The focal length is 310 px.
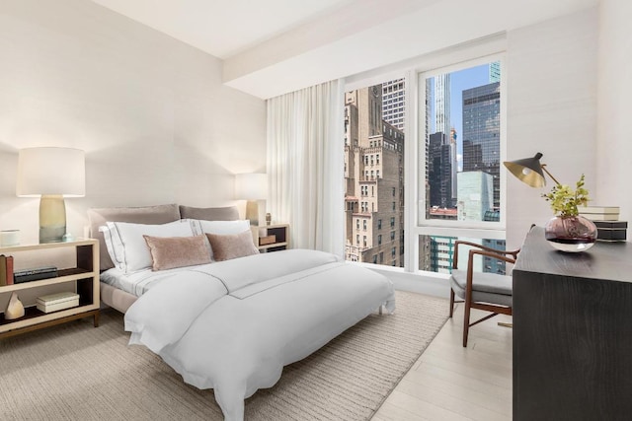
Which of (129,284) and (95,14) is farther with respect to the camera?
(95,14)

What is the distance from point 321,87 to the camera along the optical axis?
414cm

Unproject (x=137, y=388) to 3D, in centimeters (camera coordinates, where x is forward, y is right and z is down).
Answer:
(172, -98, 99)

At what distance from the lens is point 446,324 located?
2621 mm

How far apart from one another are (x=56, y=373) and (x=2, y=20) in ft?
8.95

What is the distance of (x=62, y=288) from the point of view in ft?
9.25

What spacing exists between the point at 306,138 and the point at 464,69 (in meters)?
2.05

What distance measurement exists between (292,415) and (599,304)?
1351 mm

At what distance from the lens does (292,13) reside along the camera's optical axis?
3.11m

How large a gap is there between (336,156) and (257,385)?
306cm

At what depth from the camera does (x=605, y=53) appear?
2242mm

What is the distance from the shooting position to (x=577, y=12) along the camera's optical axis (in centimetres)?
257

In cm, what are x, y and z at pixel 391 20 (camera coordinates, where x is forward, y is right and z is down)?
(269, 65, -165)

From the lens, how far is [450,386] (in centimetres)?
176

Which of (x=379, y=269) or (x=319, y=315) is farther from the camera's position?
(x=379, y=269)

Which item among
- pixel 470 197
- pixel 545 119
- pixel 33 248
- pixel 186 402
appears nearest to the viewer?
pixel 186 402

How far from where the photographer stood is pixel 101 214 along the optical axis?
9.32 ft

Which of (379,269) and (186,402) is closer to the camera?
(186,402)

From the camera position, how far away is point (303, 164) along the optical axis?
4.32m

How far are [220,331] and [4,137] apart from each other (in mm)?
2534

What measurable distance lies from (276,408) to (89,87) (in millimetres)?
3237

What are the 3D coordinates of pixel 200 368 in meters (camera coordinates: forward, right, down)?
(1.48, -0.55, 0.75)

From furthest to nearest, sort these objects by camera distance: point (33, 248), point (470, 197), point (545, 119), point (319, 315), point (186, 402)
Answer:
point (470, 197) → point (545, 119) → point (33, 248) → point (319, 315) → point (186, 402)
